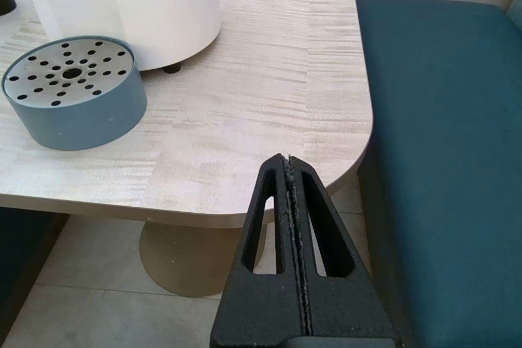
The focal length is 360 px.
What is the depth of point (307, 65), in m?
0.422
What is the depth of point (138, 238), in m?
1.193
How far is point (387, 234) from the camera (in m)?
0.706
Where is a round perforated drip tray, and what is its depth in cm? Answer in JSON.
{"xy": [72, 83], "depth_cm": 32.6}
